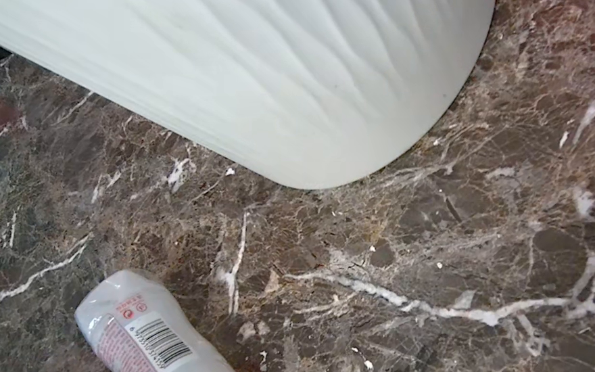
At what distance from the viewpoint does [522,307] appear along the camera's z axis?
0.662 feet

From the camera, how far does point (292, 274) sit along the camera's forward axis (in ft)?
0.999

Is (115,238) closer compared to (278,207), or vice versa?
(278,207)

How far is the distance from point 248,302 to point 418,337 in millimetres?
132

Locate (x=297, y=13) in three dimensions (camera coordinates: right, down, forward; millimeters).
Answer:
(3, -60, 195)

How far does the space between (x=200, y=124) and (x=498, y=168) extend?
0.154m

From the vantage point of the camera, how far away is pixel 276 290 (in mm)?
308

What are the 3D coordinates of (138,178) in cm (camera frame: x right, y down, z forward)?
(-13.5, -0.1, 45.7)

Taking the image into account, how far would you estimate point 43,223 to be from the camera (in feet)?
1.769

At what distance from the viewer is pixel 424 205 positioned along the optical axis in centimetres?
25.9

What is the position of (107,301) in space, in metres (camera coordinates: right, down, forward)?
(-0.115, 0.070, 0.312)

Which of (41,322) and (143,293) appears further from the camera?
(41,322)

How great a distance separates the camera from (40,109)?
0.632 meters

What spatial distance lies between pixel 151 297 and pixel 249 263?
2.52 inches

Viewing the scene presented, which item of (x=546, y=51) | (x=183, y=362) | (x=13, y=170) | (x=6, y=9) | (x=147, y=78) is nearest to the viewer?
(x=6, y=9)

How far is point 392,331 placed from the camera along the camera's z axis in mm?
243

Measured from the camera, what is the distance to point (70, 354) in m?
0.434

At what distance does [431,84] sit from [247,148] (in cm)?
10.5

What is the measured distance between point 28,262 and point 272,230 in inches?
12.83

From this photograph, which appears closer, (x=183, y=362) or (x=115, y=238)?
(x=183, y=362)

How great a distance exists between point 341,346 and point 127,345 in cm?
12.6

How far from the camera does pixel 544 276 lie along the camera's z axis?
0.657ft

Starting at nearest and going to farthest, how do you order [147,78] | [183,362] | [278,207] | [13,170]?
[147,78] < [183,362] < [278,207] < [13,170]
